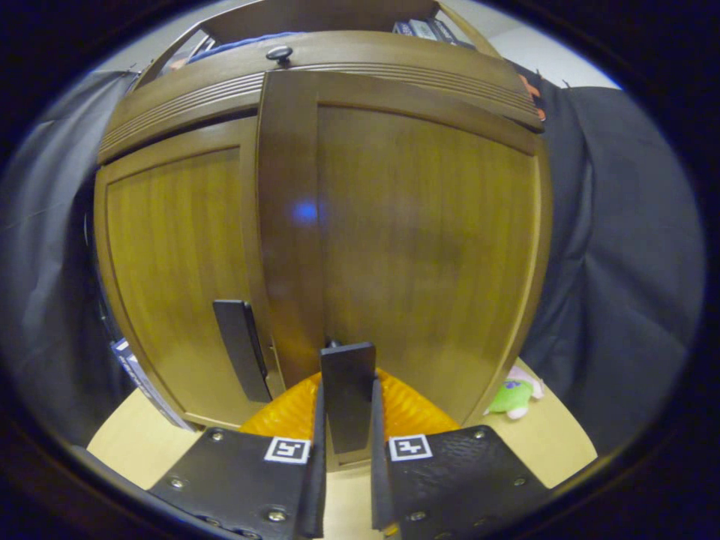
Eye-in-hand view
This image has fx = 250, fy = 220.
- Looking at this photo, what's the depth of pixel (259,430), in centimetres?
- Roughly 7.3 centimetres from the viewpoint.
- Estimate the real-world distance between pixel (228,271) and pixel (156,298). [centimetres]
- I'd say 11.0 centimetres.
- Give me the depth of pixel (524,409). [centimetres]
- Looks like 36.0 centimetres.
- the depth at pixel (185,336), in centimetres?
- Pixel (185,336) sits about 21.0 centimetres away.
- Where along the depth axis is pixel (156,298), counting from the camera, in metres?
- It's 0.190 metres away.
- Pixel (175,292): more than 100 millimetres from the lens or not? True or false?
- True
